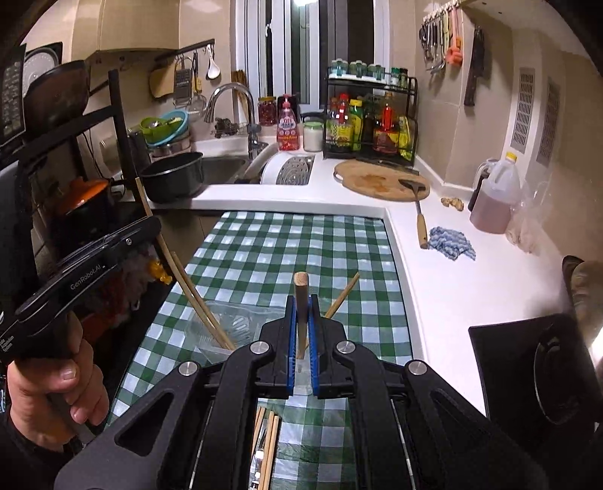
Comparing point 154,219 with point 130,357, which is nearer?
point 154,219

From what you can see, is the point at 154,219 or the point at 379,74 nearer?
the point at 154,219

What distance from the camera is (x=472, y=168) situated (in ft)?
1.91

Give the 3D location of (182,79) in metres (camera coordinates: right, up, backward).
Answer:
(-0.638, 0.893, -0.875)

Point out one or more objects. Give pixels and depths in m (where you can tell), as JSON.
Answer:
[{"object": "black cooktop", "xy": [528, 362]}, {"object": "white counter", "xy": [445, 271], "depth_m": 0.413}, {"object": "sink", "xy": [222, 165], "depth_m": 0.963}, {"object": "pot", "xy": [173, 180], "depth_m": 0.591}, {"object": "blue cloth", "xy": [450, 242], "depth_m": 0.446}, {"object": "condiment rack", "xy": [371, 120], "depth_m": 0.877}]

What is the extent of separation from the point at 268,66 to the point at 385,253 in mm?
1104

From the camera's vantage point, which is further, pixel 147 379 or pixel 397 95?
pixel 397 95

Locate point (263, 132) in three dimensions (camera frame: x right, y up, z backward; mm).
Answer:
(-188, 568, -1046)

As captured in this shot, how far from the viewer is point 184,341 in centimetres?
35.6

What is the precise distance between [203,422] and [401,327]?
40.3 cm

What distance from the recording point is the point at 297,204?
65.4cm

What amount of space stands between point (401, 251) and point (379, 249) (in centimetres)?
9.1

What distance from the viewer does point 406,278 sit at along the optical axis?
40.9 cm

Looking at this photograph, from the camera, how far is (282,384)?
0.217 ft

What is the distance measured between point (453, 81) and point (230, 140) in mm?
1072

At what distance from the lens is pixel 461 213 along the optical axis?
604 millimetres

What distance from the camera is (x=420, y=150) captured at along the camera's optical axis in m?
0.82

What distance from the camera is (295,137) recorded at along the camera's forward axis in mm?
1010
